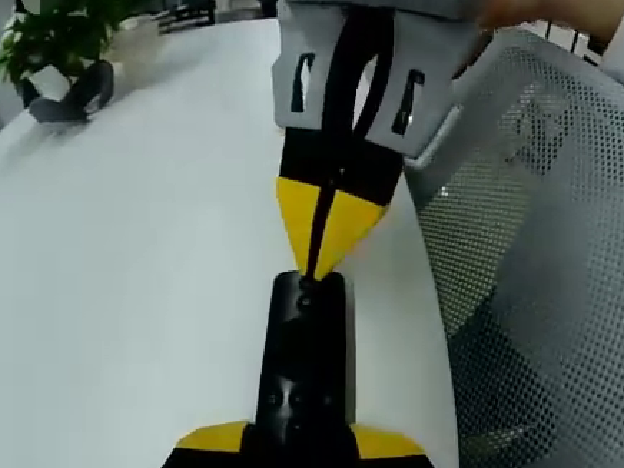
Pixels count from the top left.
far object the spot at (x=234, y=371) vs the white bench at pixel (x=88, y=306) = the white bench at pixel (x=88, y=306)
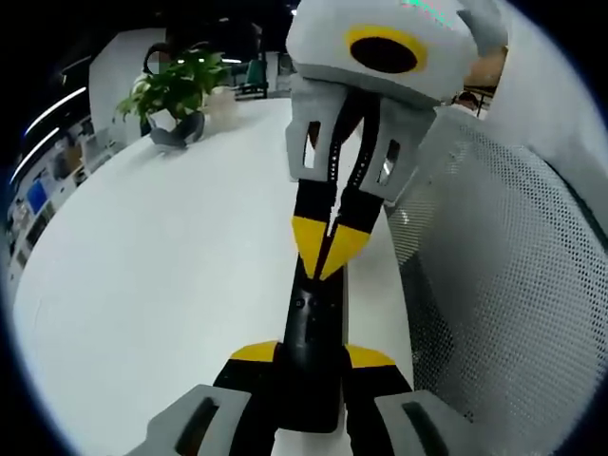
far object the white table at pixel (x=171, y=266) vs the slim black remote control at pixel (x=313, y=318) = the white table
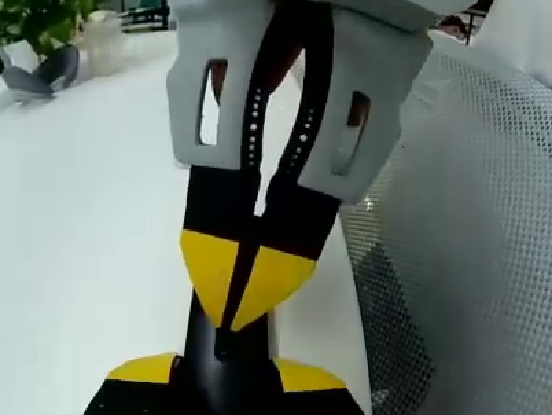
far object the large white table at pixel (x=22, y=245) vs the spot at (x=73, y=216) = the spot at (x=73, y=216)
